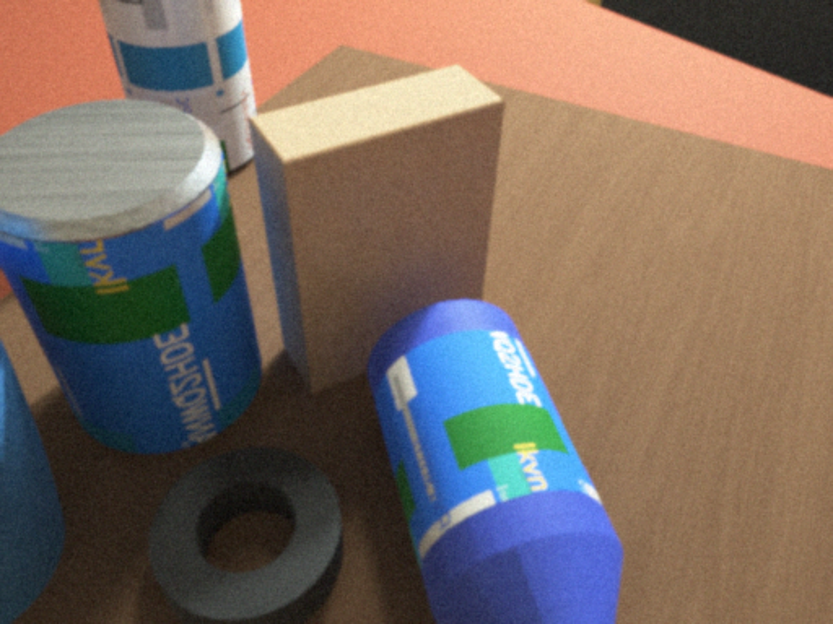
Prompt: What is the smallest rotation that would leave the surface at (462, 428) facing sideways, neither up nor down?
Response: Approx. 70°.

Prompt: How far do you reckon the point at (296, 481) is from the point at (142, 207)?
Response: Approx. 10cm.

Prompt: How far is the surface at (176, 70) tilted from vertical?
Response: Approx. 0°.

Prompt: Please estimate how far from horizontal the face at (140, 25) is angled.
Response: Approx. 90°.

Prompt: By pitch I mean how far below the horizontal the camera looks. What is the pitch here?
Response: Approx. 45°.

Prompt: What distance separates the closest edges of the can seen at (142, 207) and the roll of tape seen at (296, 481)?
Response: Approx. 2cm.

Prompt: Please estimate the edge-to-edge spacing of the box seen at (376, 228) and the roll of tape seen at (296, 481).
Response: Approx. 4cm.

